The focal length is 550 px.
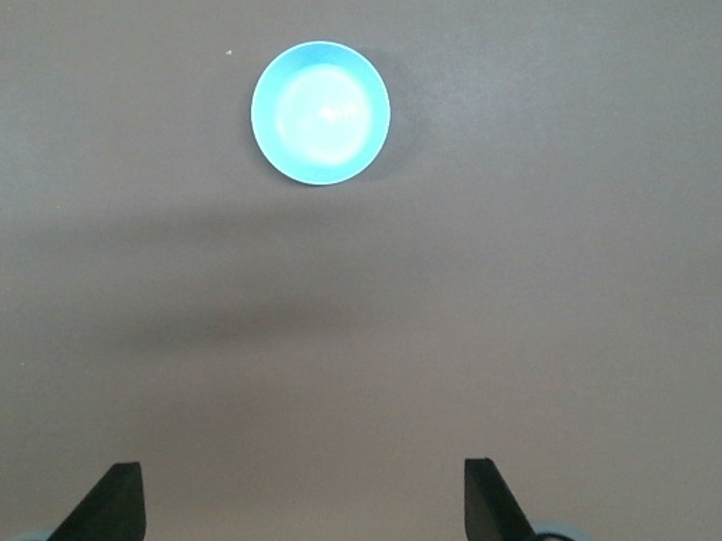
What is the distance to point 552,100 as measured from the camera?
507mm

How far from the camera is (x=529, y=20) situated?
49.0 cm

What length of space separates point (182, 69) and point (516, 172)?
1.072 ft

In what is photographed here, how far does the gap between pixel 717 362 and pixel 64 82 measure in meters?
0.70

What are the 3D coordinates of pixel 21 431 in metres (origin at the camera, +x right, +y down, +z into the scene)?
(-0.372, 0.177, 0.580)

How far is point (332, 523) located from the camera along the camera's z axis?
604 mm

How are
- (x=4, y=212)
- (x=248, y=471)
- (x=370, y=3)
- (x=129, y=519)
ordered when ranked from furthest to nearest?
(x=248, y=471) → (x=4, y=212) → (x=370, y=3) → (x=129, y=519)

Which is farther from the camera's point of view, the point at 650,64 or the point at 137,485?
the point at 650,64

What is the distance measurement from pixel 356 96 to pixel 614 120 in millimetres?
240

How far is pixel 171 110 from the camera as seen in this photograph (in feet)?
1.66

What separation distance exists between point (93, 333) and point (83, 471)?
0.539ft

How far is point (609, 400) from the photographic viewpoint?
1.884ft

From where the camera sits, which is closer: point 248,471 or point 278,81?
point 278,81

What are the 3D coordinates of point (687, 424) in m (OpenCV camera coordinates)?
(0.342, 0.162, 0.581)

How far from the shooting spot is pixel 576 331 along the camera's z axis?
0.56 m

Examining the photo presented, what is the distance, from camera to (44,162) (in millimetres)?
515

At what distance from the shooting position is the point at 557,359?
56.4 centimetres

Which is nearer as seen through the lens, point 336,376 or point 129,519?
point 129,519

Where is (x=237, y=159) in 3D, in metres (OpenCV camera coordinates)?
(-0.118, -0.106, 0.517)

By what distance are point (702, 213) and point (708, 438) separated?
0.795ft

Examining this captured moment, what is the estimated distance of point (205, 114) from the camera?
507 millimetres

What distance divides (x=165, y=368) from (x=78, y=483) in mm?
178

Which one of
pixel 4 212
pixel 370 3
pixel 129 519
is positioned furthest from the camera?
pixel 4 212
